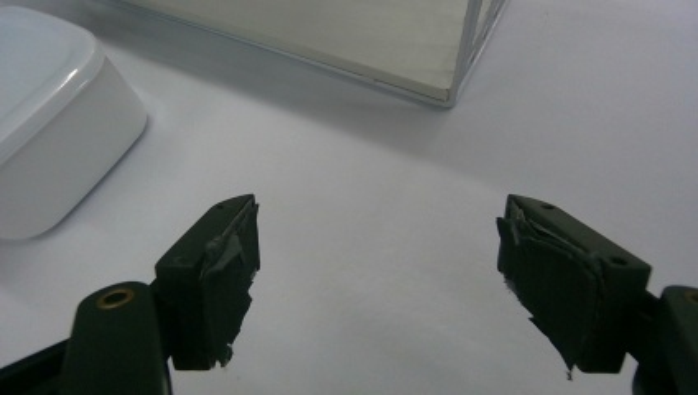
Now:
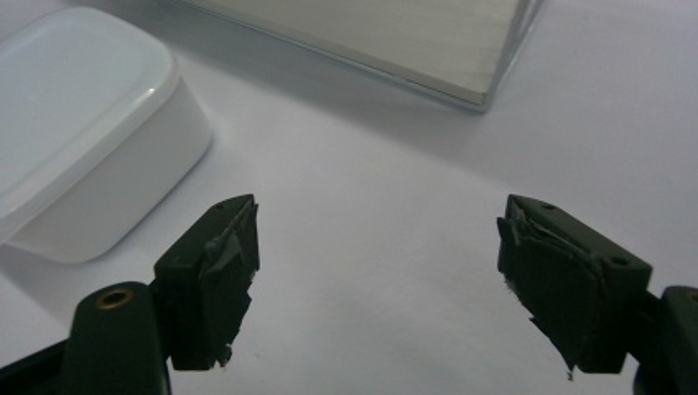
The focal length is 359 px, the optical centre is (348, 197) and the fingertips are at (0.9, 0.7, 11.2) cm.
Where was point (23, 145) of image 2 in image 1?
out of view
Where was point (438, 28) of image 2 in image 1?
[402, 28]
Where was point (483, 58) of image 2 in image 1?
[446, 55]
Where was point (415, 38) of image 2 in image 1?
[379, 38]
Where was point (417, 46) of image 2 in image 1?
[381, 46]
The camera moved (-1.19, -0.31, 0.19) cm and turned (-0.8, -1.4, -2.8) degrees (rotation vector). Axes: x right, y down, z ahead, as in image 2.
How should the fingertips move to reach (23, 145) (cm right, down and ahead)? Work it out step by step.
In image 1: out of view, so can't triangulate
Depth ≈ 16.1 cm
Right of the camera = (x − centre x) × depth ÷ focal length = (23 − 348) × 16.1 ÷ 359 = -14.6 cm
Down from the camera = (y − centre y) × depth ÷ focal length = (145 − 197) × 16.1 ÷ 359 = -2.3 cm
From the fingertips = (right, down, depth) − fingertips = (-14.6, -2.3, 16.1) − (0.9, 0.7, 11.2) = (-15.5, -3.0, 4.9) cm
Would the fingertips close on that exact spot? no
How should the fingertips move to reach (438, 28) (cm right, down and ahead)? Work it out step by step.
In image 1: (402, 28)
Lens distortion: small
Corrected for the turn = (402, 28) rotated by (0.8, 1.4, 2.8) degrees = (420, 24)
Disparity in x = 420 − 438 = -18 px
Pixels from centre = 420 − 348 = 72 px
Depth = (focal length × move right − pixels from centre × move ahead) ÷ disparity = (359 × (-1.19) − 72 × 0.19) ÷ (-18) = (-427.21 − 13.68) ÷ (-18) = -440.89 ÷ (-18) = 24.5 cm
Right of the camera = (x − centre x) × depth ÷ focal length = (438 − 348) × 24.5 ÷ 359 = 6.1 cm
Down from the camera = (y − centre y) × depth ÷ focal length = (28 − 197) × 24.5 ÷ 359 = -11.5 cm
From the fingertips = (right, down, depth) − fingertips = (6.1, -11.5, 24.5) − (0.9, 0.7, 11.2) = (5.2, -12.2, 13.3) cm
Would the fingertips close on that exact spot? no
